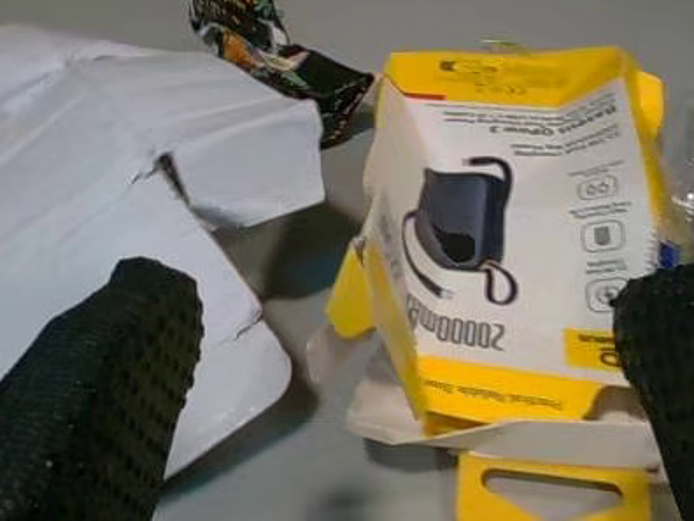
Q: Would the spot at pixel (x=587, y=169) be farther from the viewpoint than the spot at pixel (x=302, y=427)?
A: Yes
Q: distance from the yellow package near (x=503, y=207) to the spot at pixel (x=652, y=81) (mm)? Roughly is fine. Write numbers in words.
A: One hundred six millimetres
Q: What's the z-distance of the yellow package near (x=503, y=207) from the camera (mm)? Roughly is fine. Write numbers in words.
A: Two hundred thirty-six millimetres
